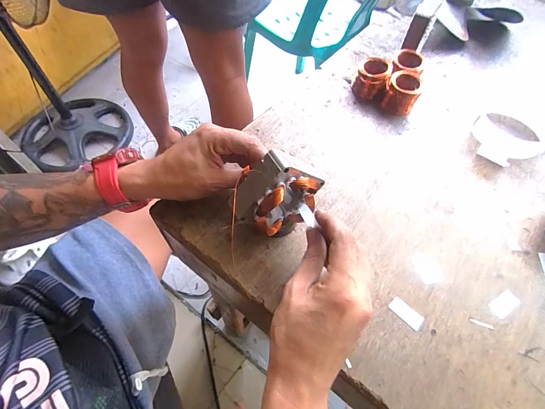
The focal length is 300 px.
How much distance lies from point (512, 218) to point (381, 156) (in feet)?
0.563

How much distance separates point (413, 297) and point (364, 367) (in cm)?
8.8

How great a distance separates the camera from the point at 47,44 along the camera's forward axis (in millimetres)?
1262

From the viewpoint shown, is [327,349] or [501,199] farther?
[501,199]

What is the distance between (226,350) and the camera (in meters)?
0.723

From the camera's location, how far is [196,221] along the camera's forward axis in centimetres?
34.5

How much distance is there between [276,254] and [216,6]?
0.530 metres

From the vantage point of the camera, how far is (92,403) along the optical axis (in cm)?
29.1

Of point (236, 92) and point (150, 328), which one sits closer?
point (150, 328)

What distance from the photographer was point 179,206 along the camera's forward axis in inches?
14.14

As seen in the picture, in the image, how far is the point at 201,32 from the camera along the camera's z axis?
0.657 metres

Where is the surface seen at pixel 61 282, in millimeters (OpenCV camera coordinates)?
(-288, 107, 408)

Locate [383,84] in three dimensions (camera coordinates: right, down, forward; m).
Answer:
(0.167, -0.180, 0.447)

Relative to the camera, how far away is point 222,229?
0.338m

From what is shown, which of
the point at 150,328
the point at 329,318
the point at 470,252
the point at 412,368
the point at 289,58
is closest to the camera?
the point at 329,318

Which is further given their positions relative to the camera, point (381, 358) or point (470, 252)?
point (470, 252)

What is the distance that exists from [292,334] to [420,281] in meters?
0.170

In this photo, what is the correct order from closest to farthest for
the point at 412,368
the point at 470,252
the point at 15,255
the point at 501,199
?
the point at 412,368 < the point at 470,252 < the point at 501,199 < the point at 15,255

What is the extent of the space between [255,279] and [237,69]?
1.900 feet

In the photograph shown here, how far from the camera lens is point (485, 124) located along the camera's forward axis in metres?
0.452

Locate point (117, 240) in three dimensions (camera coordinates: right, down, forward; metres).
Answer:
(-0.241, 0.056, 0.465)

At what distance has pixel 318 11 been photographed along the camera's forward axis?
86.5 centimetres

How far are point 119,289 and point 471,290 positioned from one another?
0.455 m
